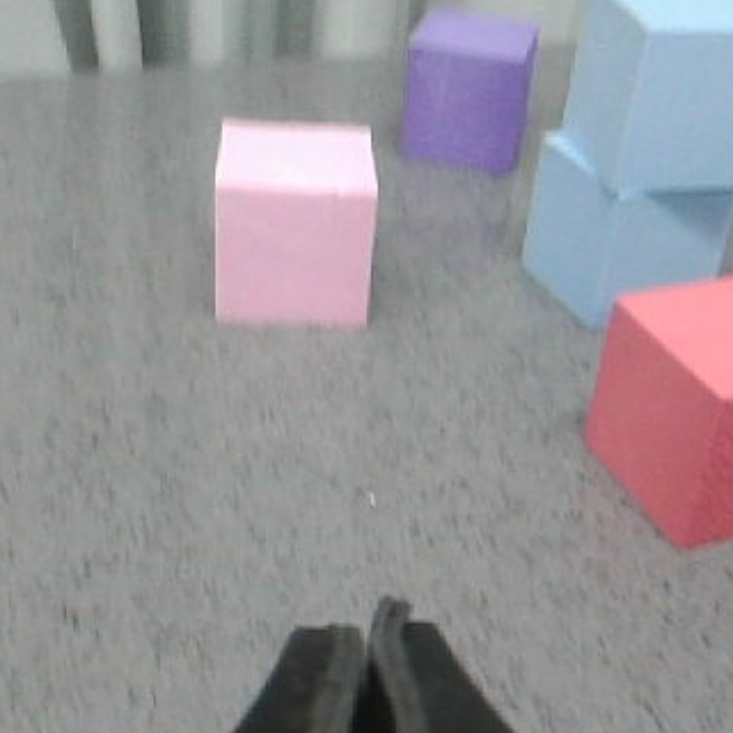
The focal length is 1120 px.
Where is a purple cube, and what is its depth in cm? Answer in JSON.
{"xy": [468, 72], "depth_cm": 56.3}
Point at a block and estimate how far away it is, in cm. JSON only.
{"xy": [729, 408], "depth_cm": 33.3}
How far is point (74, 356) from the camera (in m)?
0.432
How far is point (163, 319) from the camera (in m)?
0.458
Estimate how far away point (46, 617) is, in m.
0.325
